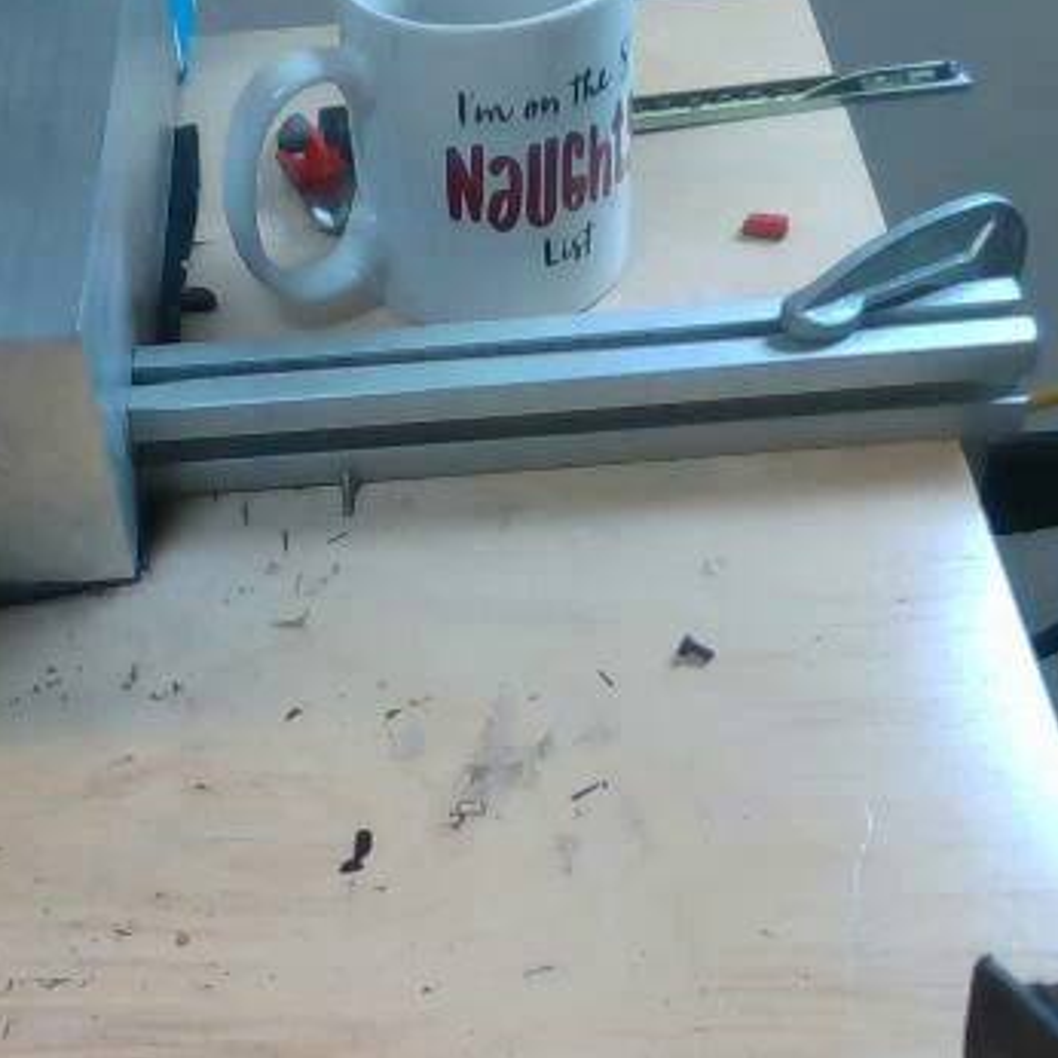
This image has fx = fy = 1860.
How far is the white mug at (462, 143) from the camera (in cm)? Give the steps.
Physical span ≈ 11.2 cm
Edge pixels: (230, 143), (625, 143)
Span in pixels = 625 − 230 = 395 px
Distance from the camera = focal length × physical span / span in pixels = 1860 × 11.2 / 395 = 52.7 cm
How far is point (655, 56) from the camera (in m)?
0.665
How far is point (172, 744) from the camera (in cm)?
45.6
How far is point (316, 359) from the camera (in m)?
0.510
